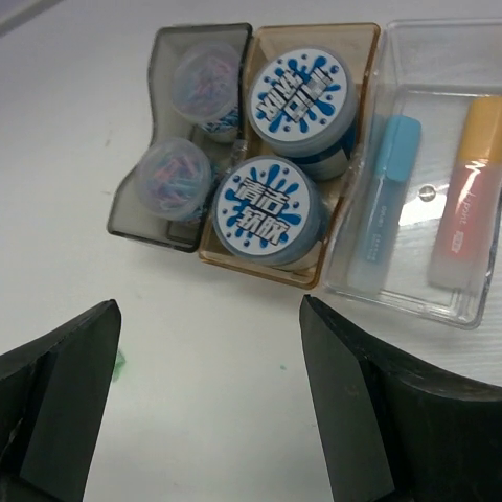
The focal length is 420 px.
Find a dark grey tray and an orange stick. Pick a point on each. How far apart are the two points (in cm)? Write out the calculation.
Dark grey tray: at (129, 208), depth ~ 30.0 cm
Orange stick: at (473, 188), depth ~ 23.7 cm
Gap in the image plane ~ 21.3 cm
Depth gap = 30.0 - 23.7 = 6.3 cm
Total distance = sqrt(gap in the image plane**2 + depth gap**2) = sqrt(21.3**2 + 6.3**2) = 22.2 cm
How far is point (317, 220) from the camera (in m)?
0.24
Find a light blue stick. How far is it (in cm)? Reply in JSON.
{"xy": [384, 199], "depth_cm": 26.1}
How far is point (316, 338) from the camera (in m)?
0.12
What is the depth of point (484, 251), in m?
0.24
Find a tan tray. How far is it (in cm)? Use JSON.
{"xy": [253, 267], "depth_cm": 24.5}
